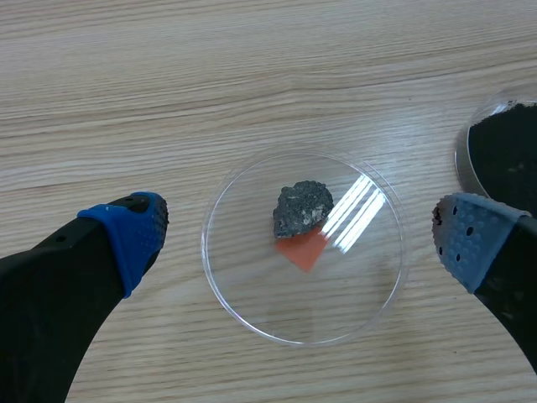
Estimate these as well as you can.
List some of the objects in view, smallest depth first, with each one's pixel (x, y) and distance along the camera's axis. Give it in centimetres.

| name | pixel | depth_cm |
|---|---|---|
| clear petri dish | [362, 269] | 15.3 |
| dark gray rock | [301, 207] | 15.5 |
| orange paper piece | [303, 250] | 15.7 |
| clear petri dish | [496, 180] | 16.3 |
| dish of black powder | [503, 147] | 17.1 |

